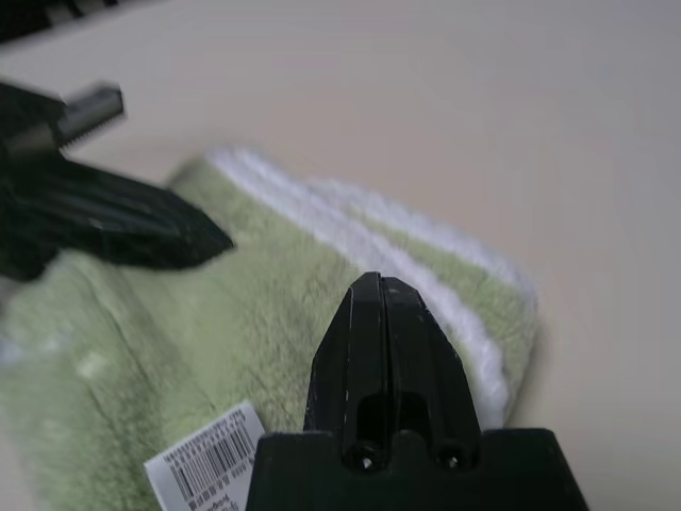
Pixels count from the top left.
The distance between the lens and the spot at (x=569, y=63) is 290 mm.
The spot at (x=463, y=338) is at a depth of 125 mm.
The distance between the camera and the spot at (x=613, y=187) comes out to 200 mm.
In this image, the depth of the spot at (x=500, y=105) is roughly 259 mm.
